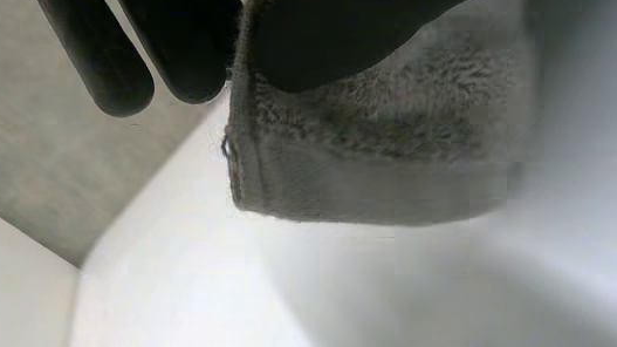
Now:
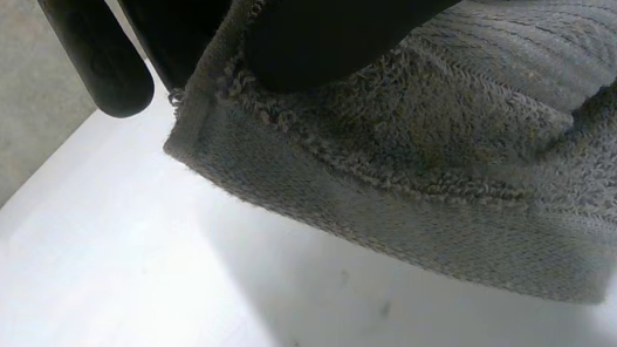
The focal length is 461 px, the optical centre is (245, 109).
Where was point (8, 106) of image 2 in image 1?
[97, 150]
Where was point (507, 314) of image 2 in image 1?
out of view
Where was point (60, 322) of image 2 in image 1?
out of view
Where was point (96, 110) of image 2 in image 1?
[177, 151]
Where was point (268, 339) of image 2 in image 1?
out of view
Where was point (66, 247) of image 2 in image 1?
[164, 292]
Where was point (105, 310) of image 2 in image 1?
out of view
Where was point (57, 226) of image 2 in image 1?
[152, 270]
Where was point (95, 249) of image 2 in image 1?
[195, 295]
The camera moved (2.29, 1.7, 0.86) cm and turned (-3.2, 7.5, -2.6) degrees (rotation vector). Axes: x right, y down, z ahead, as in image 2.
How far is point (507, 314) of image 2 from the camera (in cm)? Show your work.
Match in image 1: out of view, so can't triangulate
Depth ≈ 13.9 cm
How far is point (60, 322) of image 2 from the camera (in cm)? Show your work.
Match in image 1: out of view, so can't triangulate
Depth ≈ 32.6 cm
